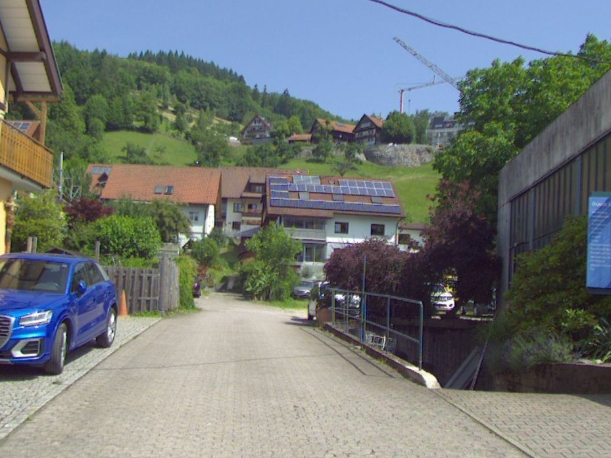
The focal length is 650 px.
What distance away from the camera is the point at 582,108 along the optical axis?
14523mm

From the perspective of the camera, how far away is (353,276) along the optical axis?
20.1m

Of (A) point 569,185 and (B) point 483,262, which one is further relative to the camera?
(B) point 483,262

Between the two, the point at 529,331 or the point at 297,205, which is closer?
the point at 529,331

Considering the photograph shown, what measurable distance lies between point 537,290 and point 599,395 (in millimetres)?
4359

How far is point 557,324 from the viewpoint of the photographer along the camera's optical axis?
1136 cm

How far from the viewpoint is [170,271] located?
67.2ft

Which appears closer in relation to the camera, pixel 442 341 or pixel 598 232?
pixel 598 232

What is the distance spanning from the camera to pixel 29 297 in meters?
8.10

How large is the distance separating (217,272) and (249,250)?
21.3 ft

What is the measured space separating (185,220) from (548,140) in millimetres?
52822

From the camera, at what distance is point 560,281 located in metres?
12.0

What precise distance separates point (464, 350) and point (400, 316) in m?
2.12

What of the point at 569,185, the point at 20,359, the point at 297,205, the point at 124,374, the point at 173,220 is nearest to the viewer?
the point at 20,359

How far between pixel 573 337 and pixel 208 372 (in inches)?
274

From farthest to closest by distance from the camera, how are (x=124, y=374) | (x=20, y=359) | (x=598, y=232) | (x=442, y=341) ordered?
(x=442, y=341) > (x=598, y=232) > (x=124, y=374) > (x=20, y=359)

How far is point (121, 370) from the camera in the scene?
8.88 m

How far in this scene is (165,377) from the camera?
8444 millimetres

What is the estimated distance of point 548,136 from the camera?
16.7 metres

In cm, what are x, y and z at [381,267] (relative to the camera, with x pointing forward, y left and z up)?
(2014, -226, -116)

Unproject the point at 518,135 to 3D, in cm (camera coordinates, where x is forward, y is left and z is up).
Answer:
(5022, -1530, 644)

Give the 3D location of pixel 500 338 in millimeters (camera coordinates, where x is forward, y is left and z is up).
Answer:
(12383, -3534, -1953)

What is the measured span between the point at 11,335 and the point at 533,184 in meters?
14.2
